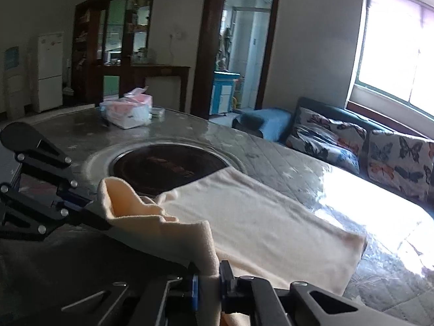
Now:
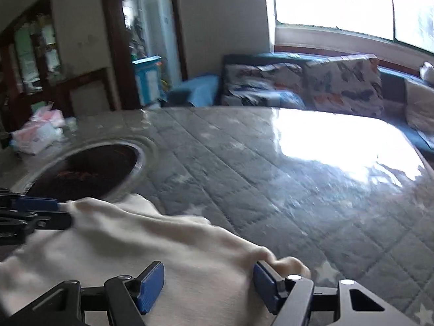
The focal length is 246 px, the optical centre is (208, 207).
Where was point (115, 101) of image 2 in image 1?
[186, 101]
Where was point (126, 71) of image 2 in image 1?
[205, 77]
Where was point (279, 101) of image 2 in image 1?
[338, 157]
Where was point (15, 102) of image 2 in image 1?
[90, 66]
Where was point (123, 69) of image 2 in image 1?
[203, 75]
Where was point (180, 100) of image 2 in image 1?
[253, 127]
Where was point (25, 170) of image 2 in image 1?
[113, 140]
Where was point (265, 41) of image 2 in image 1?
[342, 96]
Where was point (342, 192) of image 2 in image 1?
[378, 254]
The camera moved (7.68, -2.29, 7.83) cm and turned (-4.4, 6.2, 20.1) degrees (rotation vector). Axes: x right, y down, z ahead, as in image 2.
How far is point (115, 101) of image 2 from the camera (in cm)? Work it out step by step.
Same point in image 1: (186, 101)
Lens distortion: too large to triangulate
Depth by eye ≈ 244.6 cm
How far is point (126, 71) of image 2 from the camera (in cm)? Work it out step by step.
Same point in image 1: (205, 77)
Lens distortion: too large to triangulate
Depth by eye ≈ 231.9 cm
